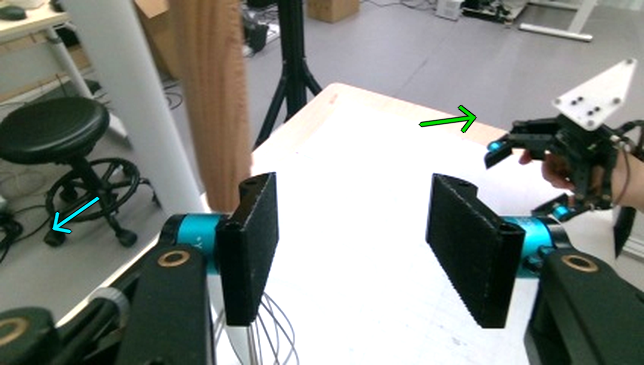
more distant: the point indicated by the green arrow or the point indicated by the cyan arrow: the point indicated by the green arrow
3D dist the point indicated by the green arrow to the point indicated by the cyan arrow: 2.010m
